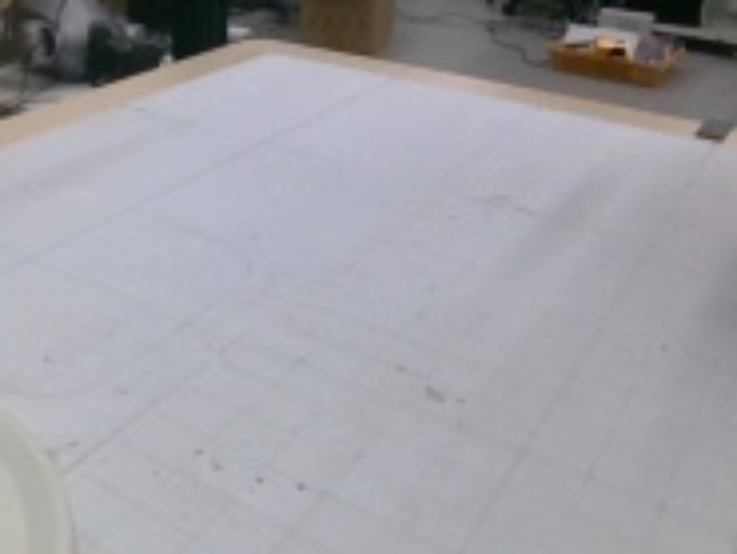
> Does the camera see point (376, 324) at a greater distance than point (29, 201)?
No
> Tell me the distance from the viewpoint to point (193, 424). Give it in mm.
317 millimetres
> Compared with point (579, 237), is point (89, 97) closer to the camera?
No
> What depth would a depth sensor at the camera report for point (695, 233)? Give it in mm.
495 millimetres
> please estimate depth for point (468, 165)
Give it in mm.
561 millimetres
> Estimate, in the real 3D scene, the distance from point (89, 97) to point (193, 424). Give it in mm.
413 millimetres
